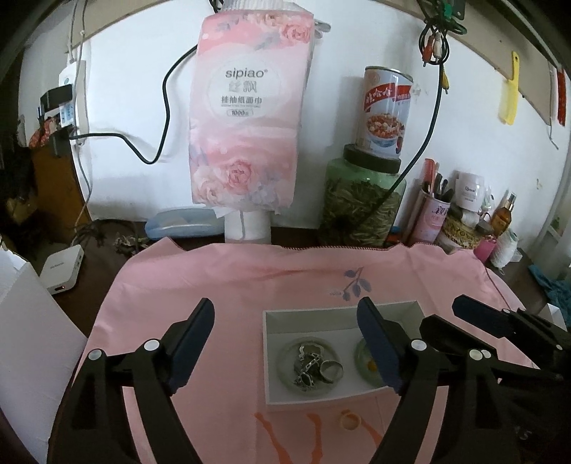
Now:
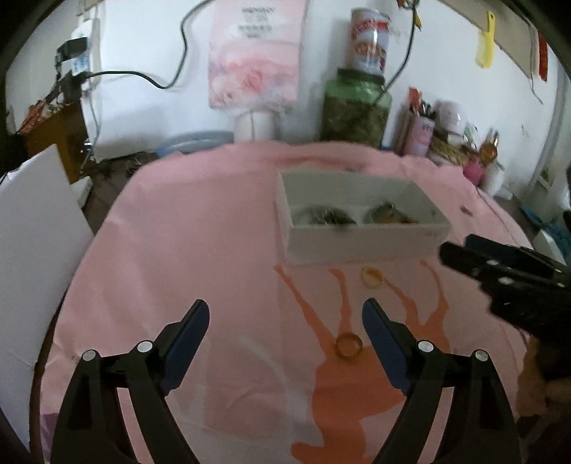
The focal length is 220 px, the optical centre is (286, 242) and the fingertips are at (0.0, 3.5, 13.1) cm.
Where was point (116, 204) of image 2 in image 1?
[103, 306]
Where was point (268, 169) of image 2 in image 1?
[256, 283]
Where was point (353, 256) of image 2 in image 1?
[333, 402]
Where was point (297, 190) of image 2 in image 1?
[282, 325]
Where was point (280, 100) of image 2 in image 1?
[272, 200]
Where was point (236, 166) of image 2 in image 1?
[224, 272]
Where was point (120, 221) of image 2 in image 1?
[108, 327]
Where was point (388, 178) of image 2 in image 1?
[387, 302]
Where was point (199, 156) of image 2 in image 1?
[185, 257]
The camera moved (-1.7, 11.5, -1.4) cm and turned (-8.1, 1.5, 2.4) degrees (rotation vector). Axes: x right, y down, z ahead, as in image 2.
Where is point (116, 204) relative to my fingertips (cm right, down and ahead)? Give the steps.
Match in image 1: (103, 306)
Lens distortion: too large to triangulate
Depth ~ 21.9 cm
Right of the camera ~ -22.1 cm
Down from the camera ~ -4.9 cm
Offset = (right, down, depth) - fingertips = (-22.1, -4.9, 21.9) - (0.0, 3.5, 13.1) = (-22.1, -8.4, 8.8) cm
Between the fingers? no
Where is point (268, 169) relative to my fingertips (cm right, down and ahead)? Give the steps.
Match in image 1: (256, 283)
Lens distortion: small
With the camera's turn undone = (256, 283) rotated by (8.1, -1.5, -2.4) degrees = (252, 253)
Shift in y = 253 - 169 = 84 px
Pixels from centre = 253 - 242 = 11 px
Depth = (focal length * move down - pixels from centre * move ahead) / shift = (220 * 11.5 - 11 * (-1.4)) / 84 = (2530 - (-15.4)) / 84 = 2545.4 / 84 = 30.3 cm
Right of the camera ~ -2.6 cm
Down from the camera ~ -10.5 cm
Offset = (right, down, depth) - fingertips = (-2.6, -10.5, 30.3) - (0.0, 3.5, 13.1) = (-2.6, -14.0, 17.2) cm
Between the fingers? no
